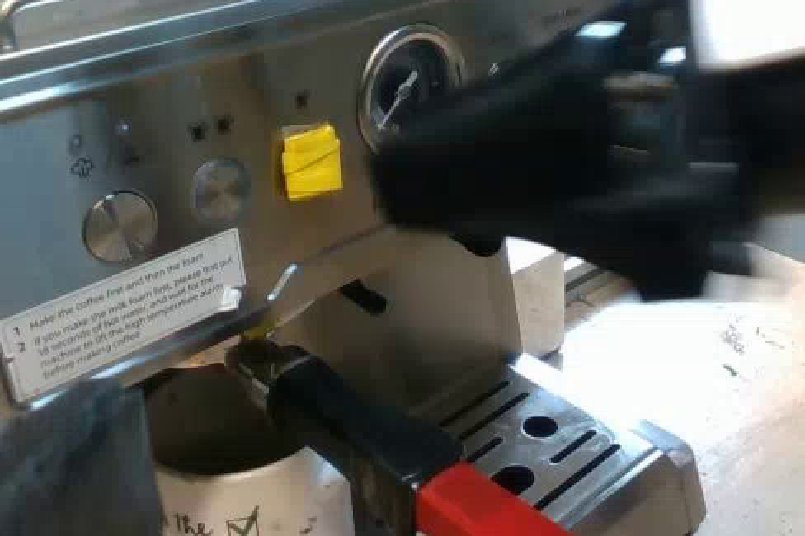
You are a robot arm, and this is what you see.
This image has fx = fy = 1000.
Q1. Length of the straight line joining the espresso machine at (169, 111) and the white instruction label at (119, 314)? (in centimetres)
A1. That's roughly 5.7 centimetres.

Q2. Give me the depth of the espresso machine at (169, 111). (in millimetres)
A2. 266 millimetres, roughly.

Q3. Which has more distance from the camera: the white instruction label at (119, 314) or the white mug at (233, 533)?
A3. The white mug, it's more distant.

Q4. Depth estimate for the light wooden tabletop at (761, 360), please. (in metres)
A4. Looks like 0.667 metres.

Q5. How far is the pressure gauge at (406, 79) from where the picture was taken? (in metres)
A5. 0.324 metres.

